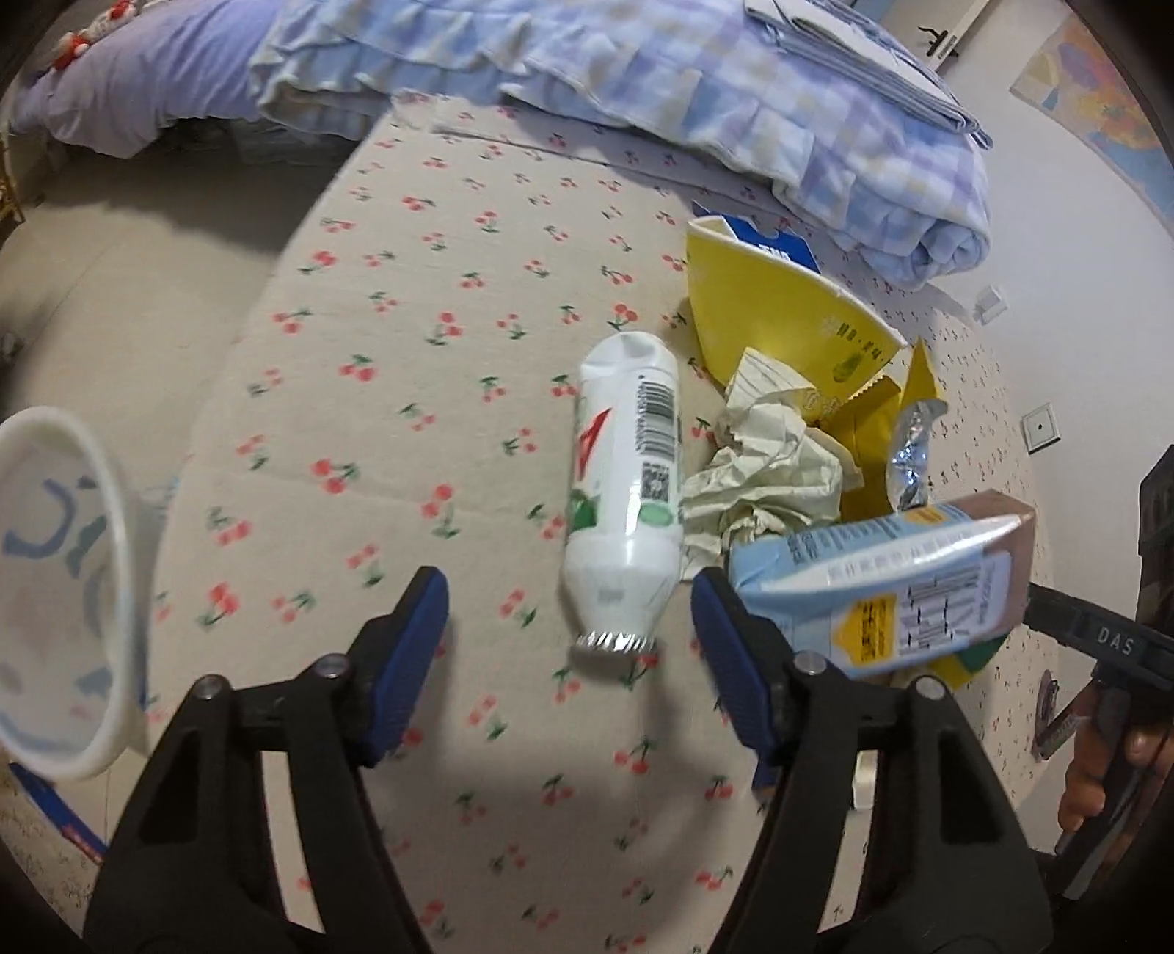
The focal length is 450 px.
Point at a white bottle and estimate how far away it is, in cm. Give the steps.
Pixel: (624, 478)
Endpoints: (568, 498), (679, 508)
Size in the image = √((679 - 568)² + (508 - 498)²) = 111 px
Actual size ≈ 3.6 cm
Distance = focal length × actual size / size in the image = 450 × 3.6 / 111 = 14.6 cm
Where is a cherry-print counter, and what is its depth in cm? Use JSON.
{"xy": [411, 309], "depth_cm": 18.0}
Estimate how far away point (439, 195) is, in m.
0.213
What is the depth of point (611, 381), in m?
0.158
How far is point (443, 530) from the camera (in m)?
0.151
